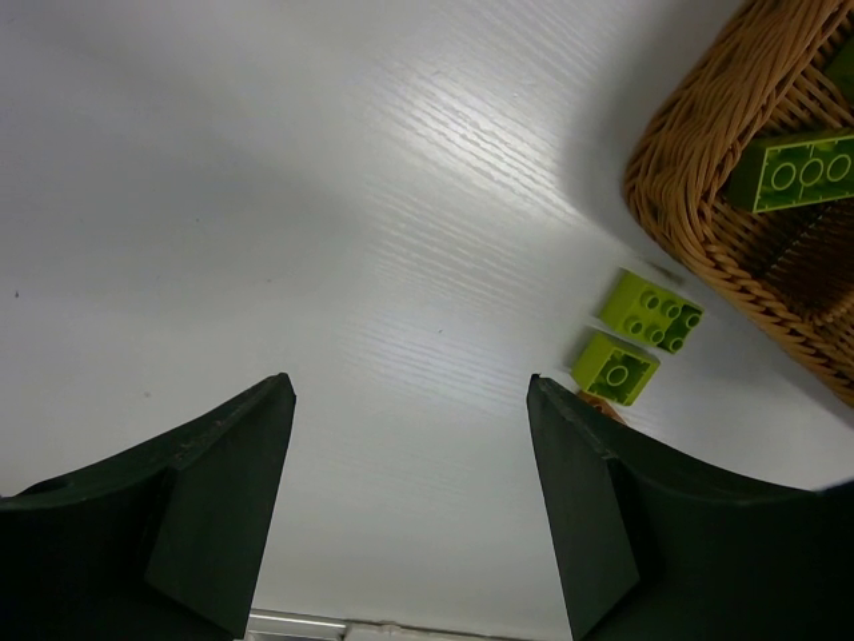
Which half of the photo would you search to find the yellow-green lego at (x=611, y=367), left or right?
Right
Poking the wicker tray at (x=781, y=266) so it moves away from the image's vertical centre line: left or right side?
Left
